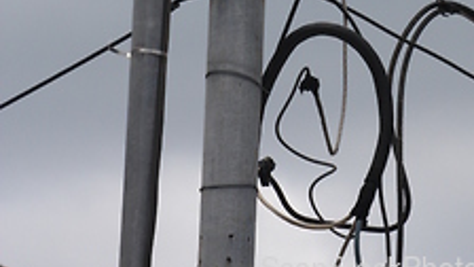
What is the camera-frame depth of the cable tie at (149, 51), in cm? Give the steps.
Opposite edges: (126, 54), (167, 54)
True size across the view: about 14.7 cm
Size in pixels = 167 - 126 = 41 px
Focal length: about 3370 px
Depth = focal length * true size / size in pixels = 3370 * 14.7 / 41 = 1208.3 cm
